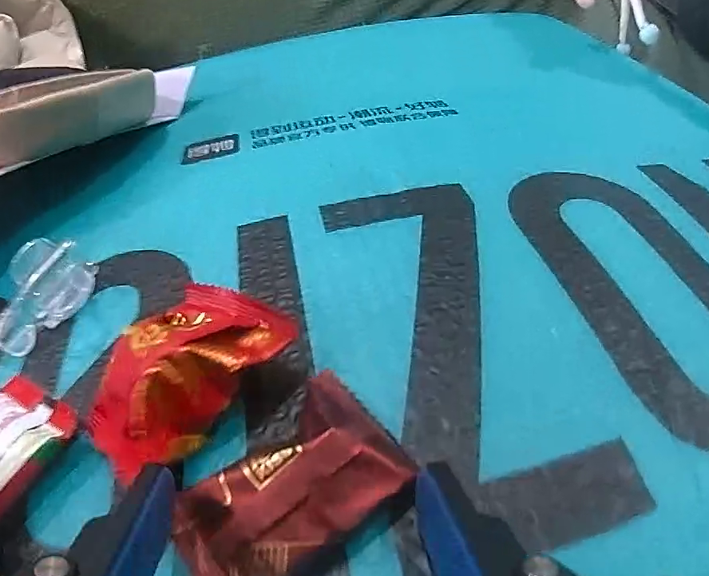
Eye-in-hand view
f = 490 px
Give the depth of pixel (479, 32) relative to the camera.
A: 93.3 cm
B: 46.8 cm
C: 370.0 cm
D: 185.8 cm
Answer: B
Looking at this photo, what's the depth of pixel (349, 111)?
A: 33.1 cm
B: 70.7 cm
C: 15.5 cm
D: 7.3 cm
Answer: A
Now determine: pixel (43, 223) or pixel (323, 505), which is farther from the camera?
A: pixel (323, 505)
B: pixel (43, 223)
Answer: B
